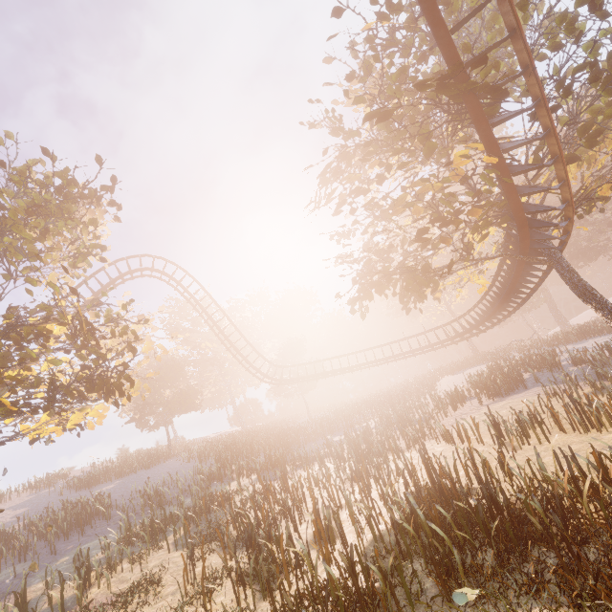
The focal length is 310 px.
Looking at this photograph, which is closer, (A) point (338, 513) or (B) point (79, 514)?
(A) point (338, 513)

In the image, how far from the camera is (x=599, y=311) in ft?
37.9

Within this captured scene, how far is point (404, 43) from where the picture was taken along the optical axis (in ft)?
43.3

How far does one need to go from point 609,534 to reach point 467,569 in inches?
105

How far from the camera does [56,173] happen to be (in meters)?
12.1

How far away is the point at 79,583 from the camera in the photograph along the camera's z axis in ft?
33.1

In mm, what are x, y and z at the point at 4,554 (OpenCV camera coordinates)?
(-15359, 12633, 15578)

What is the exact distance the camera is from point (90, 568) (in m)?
11.7

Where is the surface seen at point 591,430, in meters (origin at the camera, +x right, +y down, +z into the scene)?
(9.26, 4.05, 9.93)

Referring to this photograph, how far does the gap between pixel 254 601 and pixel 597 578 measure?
640 centimetres

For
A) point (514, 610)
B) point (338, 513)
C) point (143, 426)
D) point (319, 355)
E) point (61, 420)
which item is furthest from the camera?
point (319, 355)

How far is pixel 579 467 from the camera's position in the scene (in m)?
6.52

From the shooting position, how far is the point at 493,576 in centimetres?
539

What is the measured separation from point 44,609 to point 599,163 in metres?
31.2

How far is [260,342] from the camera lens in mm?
54312

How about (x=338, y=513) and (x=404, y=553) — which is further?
(x=338, y=513)

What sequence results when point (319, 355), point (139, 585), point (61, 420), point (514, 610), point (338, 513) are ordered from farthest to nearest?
point (319, 355) > point (61, 420) > point (139, 585) > point (338, 513) > point (514, 610)

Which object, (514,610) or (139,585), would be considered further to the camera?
(139,585)

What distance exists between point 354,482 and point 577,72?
15.1m

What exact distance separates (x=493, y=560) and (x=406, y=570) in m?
1.68

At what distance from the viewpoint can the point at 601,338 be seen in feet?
90.4

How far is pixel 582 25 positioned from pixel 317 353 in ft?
219

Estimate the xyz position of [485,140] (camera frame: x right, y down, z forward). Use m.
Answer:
(5.42, -5.02, 9.26)
